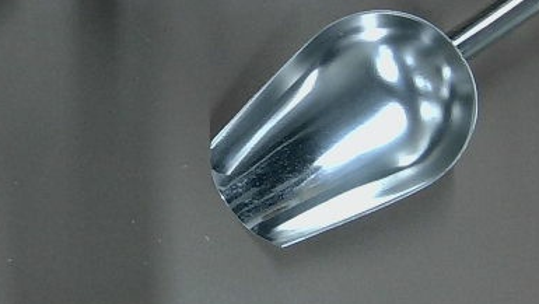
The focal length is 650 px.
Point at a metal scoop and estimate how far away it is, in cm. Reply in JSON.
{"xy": [367, 116], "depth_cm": 35.0}
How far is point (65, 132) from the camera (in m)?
0.377
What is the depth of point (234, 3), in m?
0.379
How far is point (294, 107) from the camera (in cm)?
35.1
